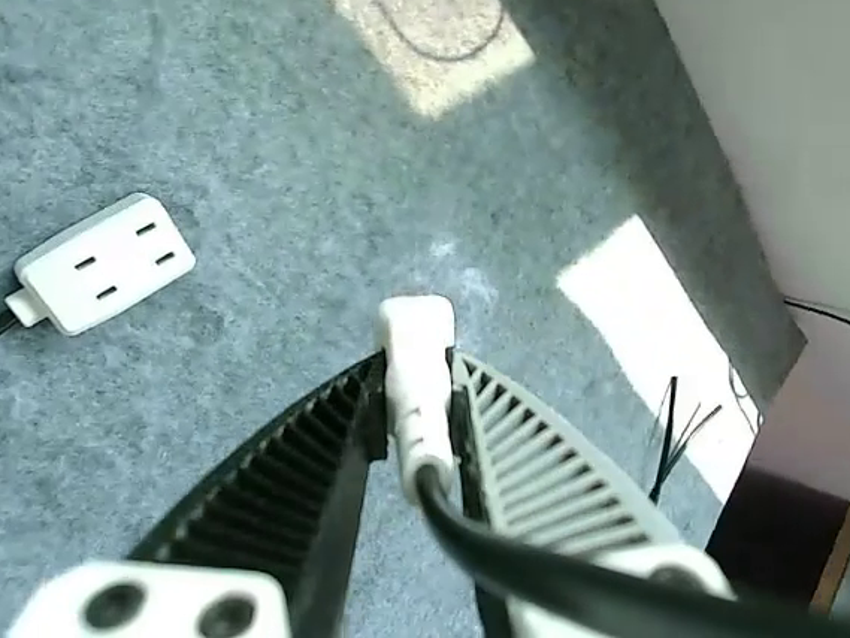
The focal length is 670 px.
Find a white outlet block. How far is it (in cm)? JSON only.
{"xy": [105, 263], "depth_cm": 22.3}
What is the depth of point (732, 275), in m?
0.55
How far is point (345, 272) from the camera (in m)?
0.31
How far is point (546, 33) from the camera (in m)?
0.37
